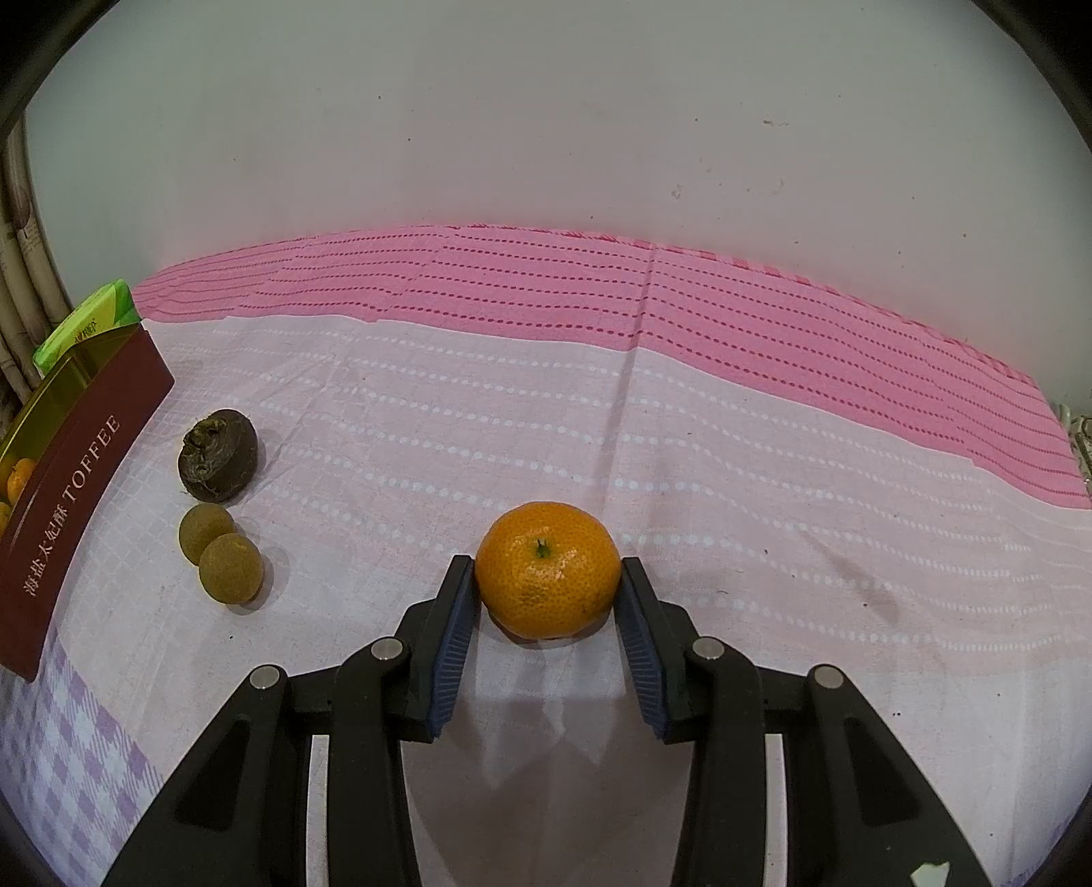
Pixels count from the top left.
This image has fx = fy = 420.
Which object is physically narrower, the orange at (547, 568) or the small round fruit at (229, 568)?
Answer: the small round fruit
The orange at (547, 568): which way does the dark brown wrinkled fruit at (218, 460) have to move to get there, right or left?
Answer: right
Is the small round fruit at (229, 568) to the left or right of the orange at (547, 568) in the image?
Answer: left
